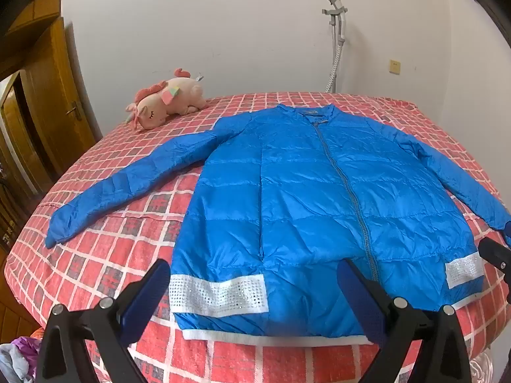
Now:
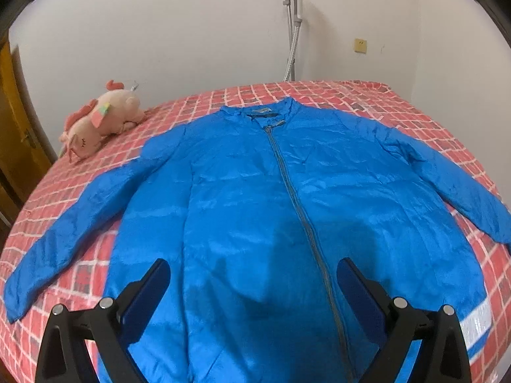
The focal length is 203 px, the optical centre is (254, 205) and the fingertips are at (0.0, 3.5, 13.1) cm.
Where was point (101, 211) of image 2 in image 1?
[186, 156]
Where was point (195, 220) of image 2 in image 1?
[267, 166]
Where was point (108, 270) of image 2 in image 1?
[190, 195]
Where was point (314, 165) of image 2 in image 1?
[348, 149]
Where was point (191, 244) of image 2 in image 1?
[267, 177]
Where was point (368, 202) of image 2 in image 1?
[383, 169]
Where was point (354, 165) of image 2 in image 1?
[377, 153]
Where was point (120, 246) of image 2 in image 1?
[207, 177]
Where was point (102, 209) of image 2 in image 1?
[187, 155]
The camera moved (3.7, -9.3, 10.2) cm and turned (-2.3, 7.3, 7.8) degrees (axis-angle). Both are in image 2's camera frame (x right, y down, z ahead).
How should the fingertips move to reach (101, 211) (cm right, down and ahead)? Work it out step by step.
In image 1: (186, 156)
Lens distortion: too large to triangulate
Estimated depth ~ 22.7 cm
Right of the camera ~ -21.6 cm
Down from the camera ~ 0.9 cm
From the fingertips = (right, down, depth) - fingertips = (-21.6, 0.9, 22.7) - (0.0, 3.5, 13.1) = (-21.6, -2.6, 9.6) cm
Between the fingers? no
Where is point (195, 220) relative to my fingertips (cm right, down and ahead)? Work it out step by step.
In image 1: (267, 166)
Lens distortion: small
Without the rotation = (267, 166) rotated by (2.3, -7.3, -7.8) degrees = (235, 158)
Shift in y = 158 - 220 = -62 px
Pixels from centre = 158 - 205 = -47 px
Depth = (focal length * move down - pixels from centre * move ahead) / shift = (203 * (-9.3) - (-47) * 10.2) / (-62) = (-1887.9 - (-479.4)) / (-62) = -1408.5 / (-62) = 22.7 cm
Right of the camera ~ -6.8 cm
Down from the camera ~ 1.7 cm
From the fingertips = (right, down, depth) - fingertips = (-6.8, 1.7, 22.7) - (0.0, 3.5, 13.1) = (-6.8, -1.8, 9.6) cm
Between the fingers? no
